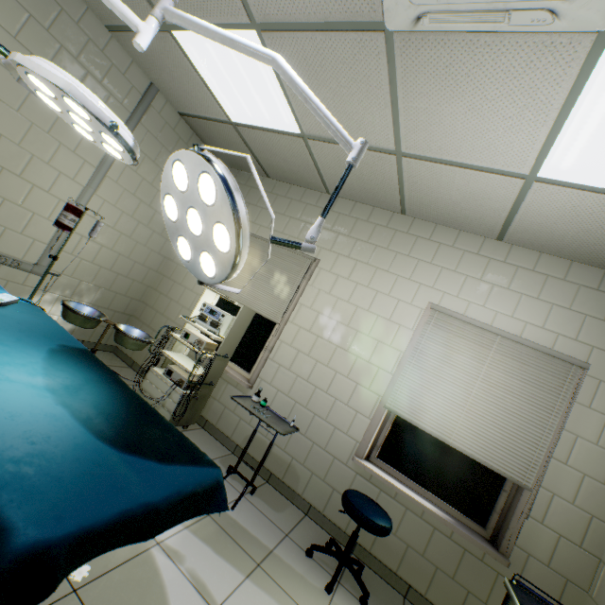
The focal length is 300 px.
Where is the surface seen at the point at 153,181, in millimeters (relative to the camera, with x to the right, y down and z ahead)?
(-1964, -1602, 3990)

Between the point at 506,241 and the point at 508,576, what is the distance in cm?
285

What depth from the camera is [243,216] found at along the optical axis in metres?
1.25

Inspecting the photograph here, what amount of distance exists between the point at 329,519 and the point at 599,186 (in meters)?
3.42

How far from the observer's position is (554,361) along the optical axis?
261 centimetres

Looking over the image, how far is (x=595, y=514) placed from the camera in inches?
90.4

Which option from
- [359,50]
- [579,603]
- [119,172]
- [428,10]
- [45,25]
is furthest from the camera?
[119,172]

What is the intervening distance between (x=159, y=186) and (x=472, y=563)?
5.21 m

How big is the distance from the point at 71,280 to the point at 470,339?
177 inches

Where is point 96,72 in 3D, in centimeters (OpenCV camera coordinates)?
(-209, -234, 308)

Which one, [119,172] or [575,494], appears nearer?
[575,494]

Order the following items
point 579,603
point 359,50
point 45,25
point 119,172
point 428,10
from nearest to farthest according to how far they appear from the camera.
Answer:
point 428,10
point 359,50
point 579,603
point 45,25
point 119,172

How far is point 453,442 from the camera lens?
2695 mm

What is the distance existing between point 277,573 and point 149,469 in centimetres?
173

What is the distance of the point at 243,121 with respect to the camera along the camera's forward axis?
10.9ft

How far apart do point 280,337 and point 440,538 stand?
2375 millimetres

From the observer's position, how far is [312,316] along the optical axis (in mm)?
3547

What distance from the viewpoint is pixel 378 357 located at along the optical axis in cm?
316

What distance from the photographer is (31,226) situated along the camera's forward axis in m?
3.13

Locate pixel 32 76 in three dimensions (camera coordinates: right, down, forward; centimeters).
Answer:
(-131, -110, 146)

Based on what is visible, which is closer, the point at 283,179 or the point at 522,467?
the point at 522,467

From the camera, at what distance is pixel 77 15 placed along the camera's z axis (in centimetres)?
280

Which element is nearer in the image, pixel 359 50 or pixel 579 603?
pixel 359 50
